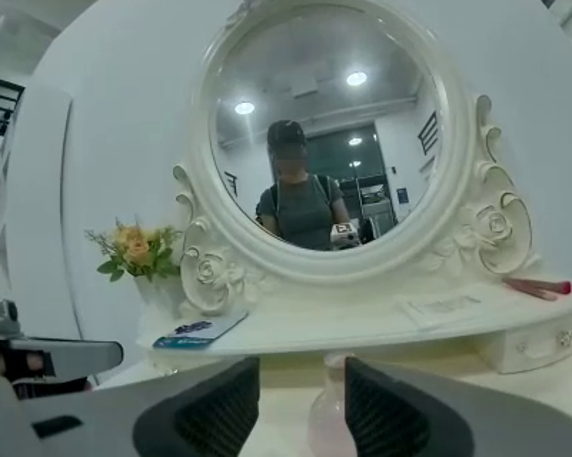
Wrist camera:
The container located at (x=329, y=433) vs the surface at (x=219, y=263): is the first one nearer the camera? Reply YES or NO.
YES

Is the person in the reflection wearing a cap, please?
Yes, the person is wearing a dark cap.

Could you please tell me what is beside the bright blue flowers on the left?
The flowers are peach-orange, not blue; a mirror is beside them.

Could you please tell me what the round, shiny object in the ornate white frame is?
A mirror.

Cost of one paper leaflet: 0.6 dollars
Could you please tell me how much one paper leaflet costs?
One paper leaflet costs 0.6 dollars.

